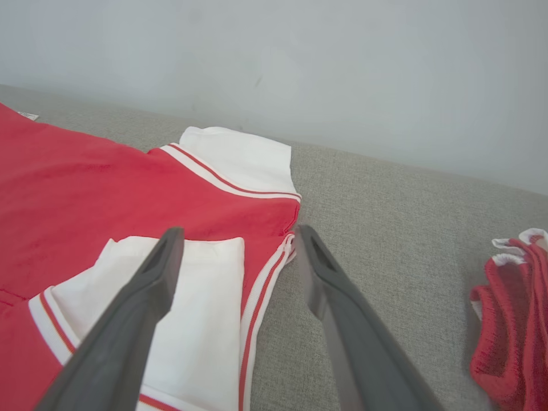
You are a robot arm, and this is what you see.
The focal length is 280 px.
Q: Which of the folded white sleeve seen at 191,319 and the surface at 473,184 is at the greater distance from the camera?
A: surface at 473,184
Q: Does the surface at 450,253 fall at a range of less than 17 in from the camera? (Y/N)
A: Y
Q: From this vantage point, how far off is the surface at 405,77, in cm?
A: 40.4
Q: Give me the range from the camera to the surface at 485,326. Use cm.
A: 18.9
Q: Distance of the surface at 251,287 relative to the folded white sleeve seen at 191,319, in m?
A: 0.045
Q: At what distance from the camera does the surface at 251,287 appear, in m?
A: 0.192
